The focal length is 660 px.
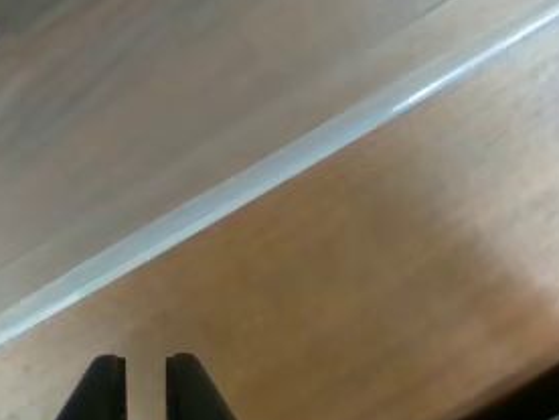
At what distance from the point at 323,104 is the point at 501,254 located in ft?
0.462

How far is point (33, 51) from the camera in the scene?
0.631 feet

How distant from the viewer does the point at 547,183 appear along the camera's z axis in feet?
1.059

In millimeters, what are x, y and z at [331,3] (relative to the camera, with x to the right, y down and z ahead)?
(17, -70, 225)

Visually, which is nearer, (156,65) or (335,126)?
(156,65)

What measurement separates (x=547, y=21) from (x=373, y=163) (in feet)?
0.273

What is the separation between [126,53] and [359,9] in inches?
3.24

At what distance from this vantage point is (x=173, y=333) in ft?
0.947

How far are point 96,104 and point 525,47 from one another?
167 millimetres

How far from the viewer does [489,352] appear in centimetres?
38.7

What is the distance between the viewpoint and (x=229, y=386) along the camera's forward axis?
32.5 centimetres

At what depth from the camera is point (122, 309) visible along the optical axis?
27.0 centimetres

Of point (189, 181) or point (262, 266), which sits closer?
point (189, 181)

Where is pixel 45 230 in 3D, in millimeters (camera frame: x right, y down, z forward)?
(-86, 8, 232)

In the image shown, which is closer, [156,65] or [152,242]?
[156,65]

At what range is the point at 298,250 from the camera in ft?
0.945

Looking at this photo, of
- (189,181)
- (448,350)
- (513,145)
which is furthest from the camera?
(448,350)

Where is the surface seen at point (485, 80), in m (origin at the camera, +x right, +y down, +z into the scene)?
(0.078, -0.051, 0.272)

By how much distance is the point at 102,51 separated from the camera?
20.1cm

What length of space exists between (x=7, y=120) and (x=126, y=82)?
0.136 feet

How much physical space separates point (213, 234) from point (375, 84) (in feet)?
0.277

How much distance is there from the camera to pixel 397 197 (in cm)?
29.2

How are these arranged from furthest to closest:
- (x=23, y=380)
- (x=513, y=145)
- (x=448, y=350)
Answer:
(x=448, y=350) → (x=513, y=145) → (x=23, y=380)
